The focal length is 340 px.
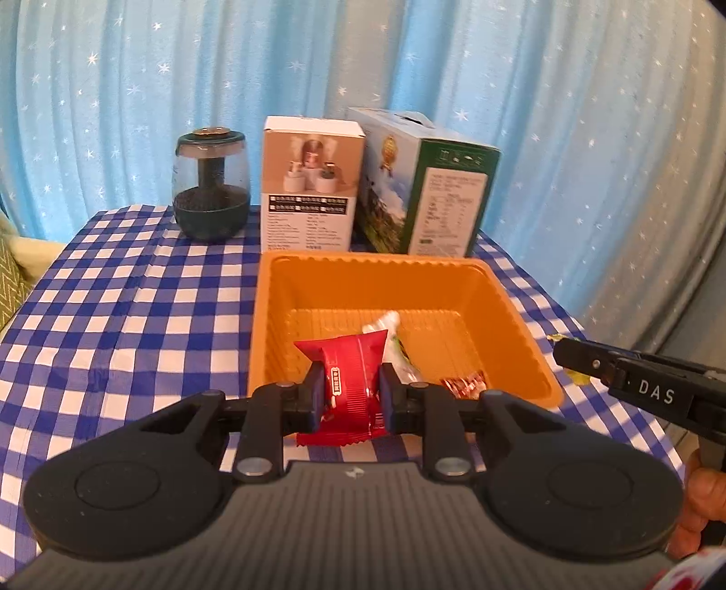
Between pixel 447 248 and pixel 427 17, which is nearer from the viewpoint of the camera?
pixel 447 248

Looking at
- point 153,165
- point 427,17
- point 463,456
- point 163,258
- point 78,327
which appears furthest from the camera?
point 153,165

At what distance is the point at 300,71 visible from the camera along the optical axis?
0.640 meters

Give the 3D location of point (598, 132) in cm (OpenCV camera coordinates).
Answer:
(60.1, -38.0, 60.6)

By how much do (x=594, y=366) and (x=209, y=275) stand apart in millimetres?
429

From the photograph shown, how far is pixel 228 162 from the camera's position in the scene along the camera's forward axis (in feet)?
1.473

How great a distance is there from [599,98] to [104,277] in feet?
3.438

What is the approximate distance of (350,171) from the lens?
43.8 cm

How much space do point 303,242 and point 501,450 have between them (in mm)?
447

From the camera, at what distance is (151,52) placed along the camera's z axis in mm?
527

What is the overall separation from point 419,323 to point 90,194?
94.3cm

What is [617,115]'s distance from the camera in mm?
565

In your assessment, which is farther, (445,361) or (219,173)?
(219,173)

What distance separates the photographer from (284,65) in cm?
62.2

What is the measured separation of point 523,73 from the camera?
1.958 feet

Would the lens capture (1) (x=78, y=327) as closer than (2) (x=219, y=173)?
Yes

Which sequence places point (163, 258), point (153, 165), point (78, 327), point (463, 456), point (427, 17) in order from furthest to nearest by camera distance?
point (153, 165) > point (427, 17) > point (163, 258) > point (78, 327) > point (463, 456)

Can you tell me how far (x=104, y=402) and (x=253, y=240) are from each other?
0.333 m

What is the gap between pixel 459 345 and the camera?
1.243 ft

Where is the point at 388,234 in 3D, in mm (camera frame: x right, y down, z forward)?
(46, -71, 451)

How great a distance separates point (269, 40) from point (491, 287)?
25.20 inches

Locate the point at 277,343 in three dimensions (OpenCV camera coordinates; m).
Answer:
(-0.071, 0.052, 0.309)

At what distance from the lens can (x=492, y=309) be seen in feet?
1.202
